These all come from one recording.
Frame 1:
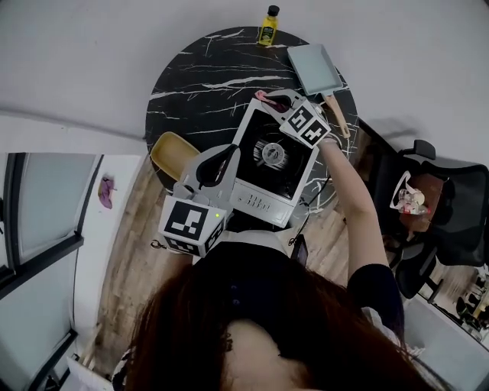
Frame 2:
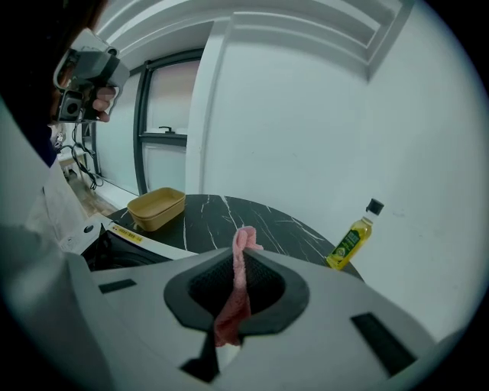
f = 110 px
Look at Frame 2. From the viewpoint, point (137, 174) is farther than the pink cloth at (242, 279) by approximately 39.6in.
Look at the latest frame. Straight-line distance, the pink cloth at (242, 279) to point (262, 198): 26.2in.
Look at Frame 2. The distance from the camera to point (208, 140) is 25.9in.
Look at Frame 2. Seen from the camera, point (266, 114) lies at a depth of 22.2in.
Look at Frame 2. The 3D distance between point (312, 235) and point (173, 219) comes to 18.4in.
